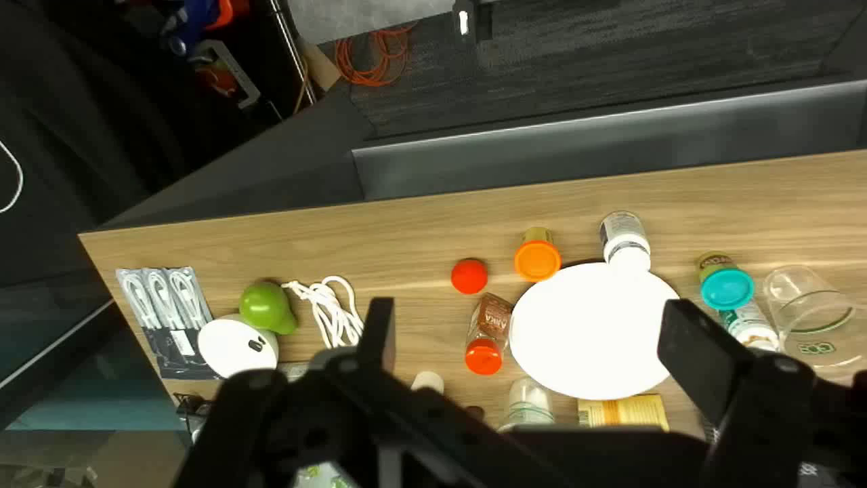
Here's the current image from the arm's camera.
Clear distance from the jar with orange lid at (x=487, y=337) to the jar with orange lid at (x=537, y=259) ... 0.069m
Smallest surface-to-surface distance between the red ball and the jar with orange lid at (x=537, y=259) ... 0.045m
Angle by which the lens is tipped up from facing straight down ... 31 degrees
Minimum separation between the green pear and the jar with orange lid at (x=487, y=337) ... 0.265m
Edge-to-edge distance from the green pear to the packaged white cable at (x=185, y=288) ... 0.110m
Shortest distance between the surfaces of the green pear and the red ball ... 0.252m
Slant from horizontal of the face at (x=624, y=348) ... 1 degree
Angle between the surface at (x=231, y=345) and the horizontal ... 3 degrees
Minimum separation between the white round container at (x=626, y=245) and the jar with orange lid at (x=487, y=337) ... 0.146m
